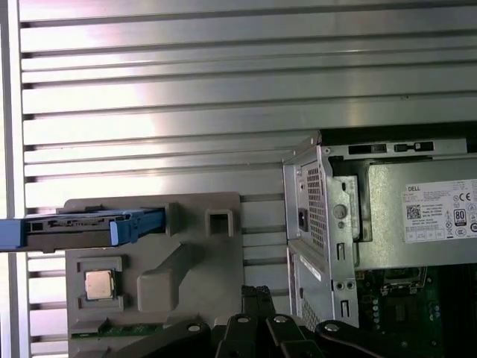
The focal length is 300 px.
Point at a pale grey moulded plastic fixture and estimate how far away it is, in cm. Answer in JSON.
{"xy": [200, 260], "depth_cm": 36.0}
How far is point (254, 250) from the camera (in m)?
0.366
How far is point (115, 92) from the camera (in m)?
0.371
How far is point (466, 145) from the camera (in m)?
0.204
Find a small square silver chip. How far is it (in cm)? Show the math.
Position in the image: (100, 285)
Endpoints: (99, 270), (100, 299)
Size in pixels = √((100 − 99)² + (299 − 270)²) = 29 px
True size ≈ 3.4 cm
Distance from the camera = focal length × true size / size in pixels = 300 × 3.4 / 29 = 35.2 cm
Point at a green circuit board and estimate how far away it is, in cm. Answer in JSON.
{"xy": [402, 313], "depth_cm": 34.7}
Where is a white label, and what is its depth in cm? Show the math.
Position in the image: (417, 223)
Endpoints: (438, 182), (442, 239)
Size in pixels = √((442 − 438)² + (239 − 182)²) = 57 px
True size ≈ 4.2 cm
Distance from the camera = focal length × true size / size in pixels = 300 × 4.2 / 57 = 22.1 cm
